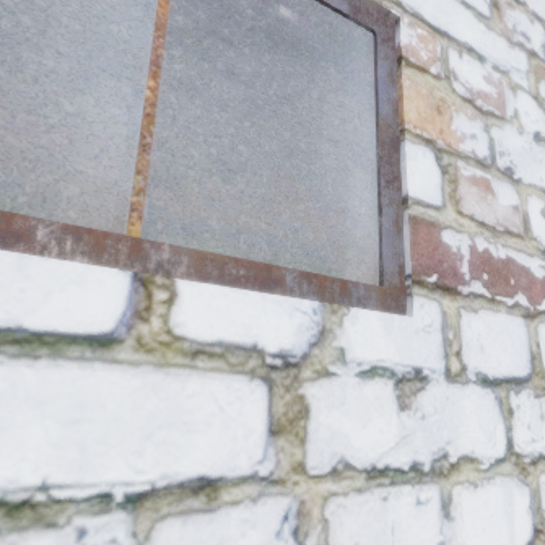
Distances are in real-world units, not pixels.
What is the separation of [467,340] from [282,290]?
2.11 ft

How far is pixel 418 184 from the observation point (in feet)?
5.16

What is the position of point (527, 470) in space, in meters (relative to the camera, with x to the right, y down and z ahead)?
(0.79, 0.62, 1.52)

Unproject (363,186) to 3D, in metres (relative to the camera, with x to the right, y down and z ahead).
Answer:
(0.29, -0.27, 1.60)

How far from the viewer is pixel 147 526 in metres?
0.99

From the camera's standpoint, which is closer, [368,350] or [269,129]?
[368,350]

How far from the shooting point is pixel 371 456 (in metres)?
1.25

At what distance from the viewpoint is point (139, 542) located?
0.98 meters

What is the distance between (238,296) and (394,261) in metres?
0.53

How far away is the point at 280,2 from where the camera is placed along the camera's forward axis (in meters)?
1.62

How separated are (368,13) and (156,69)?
11.7 ft

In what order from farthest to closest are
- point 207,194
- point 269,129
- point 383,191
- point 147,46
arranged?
1. point 207,194
2. point 269,129
3. point 147,46
4. point 383,191

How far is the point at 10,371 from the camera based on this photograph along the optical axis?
3.11 ft

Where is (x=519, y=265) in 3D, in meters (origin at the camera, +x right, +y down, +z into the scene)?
(0.89, -0.02, 1.75)

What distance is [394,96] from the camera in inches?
65.0

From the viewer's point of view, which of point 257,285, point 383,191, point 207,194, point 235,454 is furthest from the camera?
point 207,194

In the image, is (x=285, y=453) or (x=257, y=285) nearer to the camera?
(x=285, y=453)

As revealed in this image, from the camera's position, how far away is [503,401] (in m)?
1.53

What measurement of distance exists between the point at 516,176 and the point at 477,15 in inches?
27.9

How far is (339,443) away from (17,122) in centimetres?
552

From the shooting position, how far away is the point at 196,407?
108cm

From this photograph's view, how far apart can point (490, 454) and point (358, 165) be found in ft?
3.18

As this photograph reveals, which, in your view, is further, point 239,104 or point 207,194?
point 207,194
